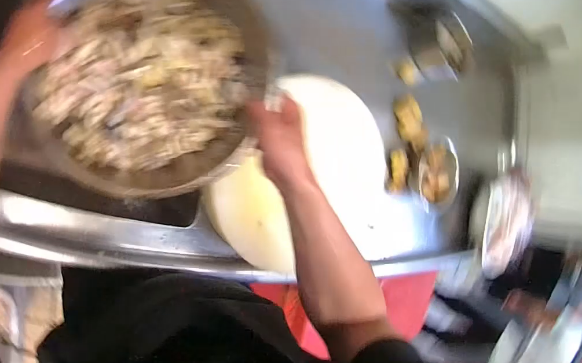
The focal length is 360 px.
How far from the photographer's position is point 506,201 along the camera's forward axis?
91.3 cm

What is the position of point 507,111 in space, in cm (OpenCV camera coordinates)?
(79.8, -18.6, 110.0)

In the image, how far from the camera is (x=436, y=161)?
34.08 inches

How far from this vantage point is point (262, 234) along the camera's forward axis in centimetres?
62.6

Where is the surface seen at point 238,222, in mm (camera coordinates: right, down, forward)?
(-86, 69, 599)

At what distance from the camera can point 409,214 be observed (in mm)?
871

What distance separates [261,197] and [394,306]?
1039 mm

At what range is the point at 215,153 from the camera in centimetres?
54.7

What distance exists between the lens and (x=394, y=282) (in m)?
1.333

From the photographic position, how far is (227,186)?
1.881ft

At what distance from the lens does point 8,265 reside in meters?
0.676

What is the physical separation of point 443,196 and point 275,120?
64.6 centimetres

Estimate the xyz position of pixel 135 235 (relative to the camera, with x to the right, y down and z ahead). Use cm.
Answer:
(-27.3, 10.7, 60.3)

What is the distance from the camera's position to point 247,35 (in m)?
0.518
